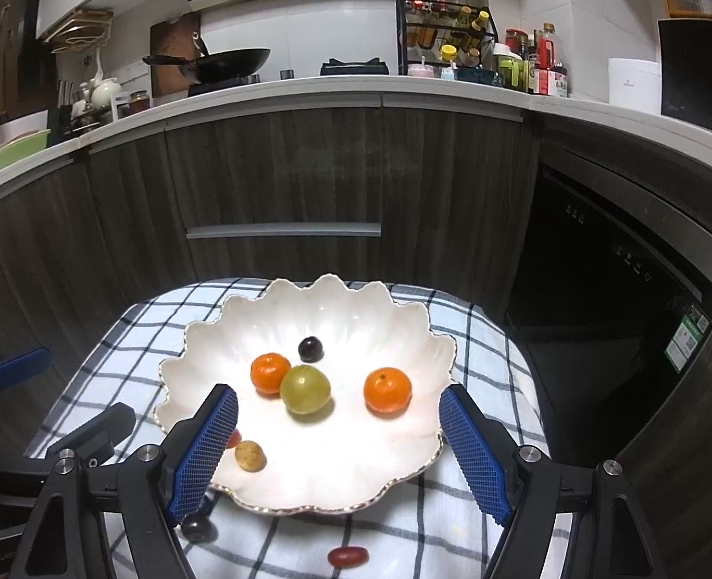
Would pixel (514, 180) be more than 30 centimetres from the camera in this shot?
yes
Pixel (576, 405) or pixel (169, 246): which one is nearer the camera?
pixel (576, 405)
is pixel (200, 229) closer than 180 centimetres to the camera
yes
